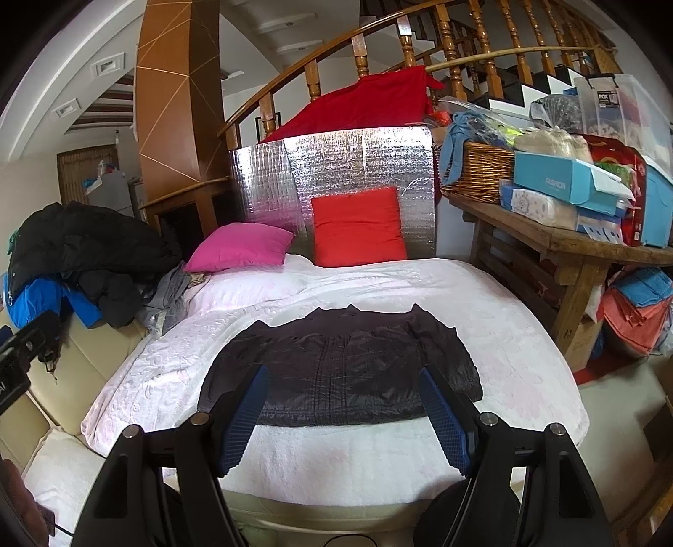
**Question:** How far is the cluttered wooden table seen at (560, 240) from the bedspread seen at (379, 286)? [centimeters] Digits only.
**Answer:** 54.2

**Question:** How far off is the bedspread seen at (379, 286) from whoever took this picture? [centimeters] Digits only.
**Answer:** 79.6

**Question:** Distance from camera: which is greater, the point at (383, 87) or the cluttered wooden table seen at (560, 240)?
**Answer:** point at (383, 87)

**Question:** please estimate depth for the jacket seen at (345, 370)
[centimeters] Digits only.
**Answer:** 42.5

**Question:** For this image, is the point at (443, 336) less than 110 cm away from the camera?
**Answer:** Yep.

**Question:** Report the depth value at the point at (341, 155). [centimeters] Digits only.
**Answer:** 105.5

